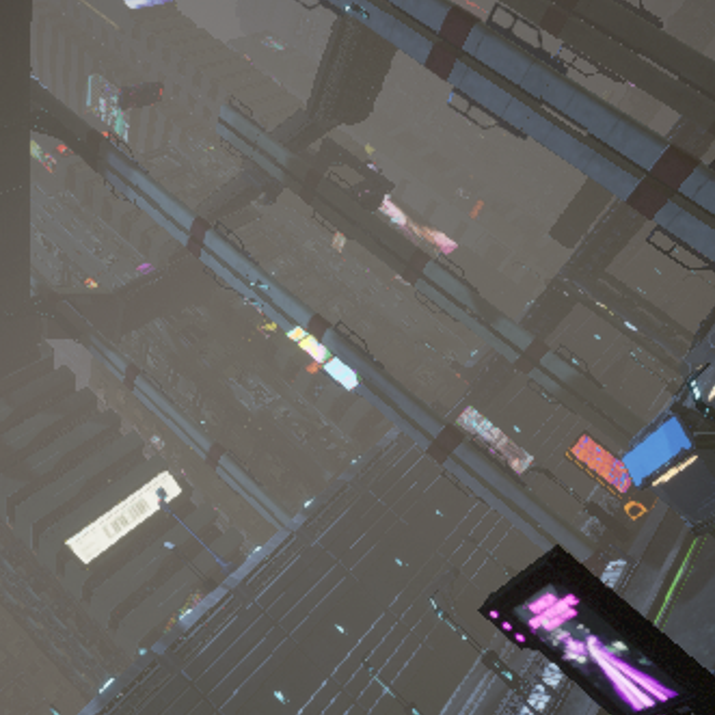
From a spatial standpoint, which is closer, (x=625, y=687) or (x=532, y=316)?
(x=625, y=687)

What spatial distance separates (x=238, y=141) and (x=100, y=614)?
35.5 m

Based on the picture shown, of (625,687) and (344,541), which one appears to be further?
(344,541)

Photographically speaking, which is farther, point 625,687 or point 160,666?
point 160,666

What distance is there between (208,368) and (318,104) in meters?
27.5

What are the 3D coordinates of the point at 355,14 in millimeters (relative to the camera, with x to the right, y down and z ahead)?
(-368, -13154, 29084)

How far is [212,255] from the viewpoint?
39.6 meters

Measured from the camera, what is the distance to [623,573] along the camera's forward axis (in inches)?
1224

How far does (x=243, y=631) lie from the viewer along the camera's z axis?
122ft

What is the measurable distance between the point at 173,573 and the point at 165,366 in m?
24.4

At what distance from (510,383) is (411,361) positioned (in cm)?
1566

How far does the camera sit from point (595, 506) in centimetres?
3608

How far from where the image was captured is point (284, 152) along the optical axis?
1872 inches

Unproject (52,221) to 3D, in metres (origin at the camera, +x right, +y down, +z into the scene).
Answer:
(-31.54, -13.81, 69.45)

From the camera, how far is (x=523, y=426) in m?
57.8

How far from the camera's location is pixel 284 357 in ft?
220

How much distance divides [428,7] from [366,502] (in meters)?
29.4

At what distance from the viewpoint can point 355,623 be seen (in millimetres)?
40243

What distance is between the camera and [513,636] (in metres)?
13.4

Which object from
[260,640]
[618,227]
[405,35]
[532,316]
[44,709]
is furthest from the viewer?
[44,709]

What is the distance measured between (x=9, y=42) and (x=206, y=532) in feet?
119

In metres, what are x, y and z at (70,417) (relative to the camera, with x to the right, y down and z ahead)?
(-24.64, 5.23, 55.97)

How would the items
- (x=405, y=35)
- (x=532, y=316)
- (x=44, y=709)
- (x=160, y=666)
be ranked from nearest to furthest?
(x=405, y=35) → (x=160, y=666) → (x=532, y=316) → (x=44, y=709)
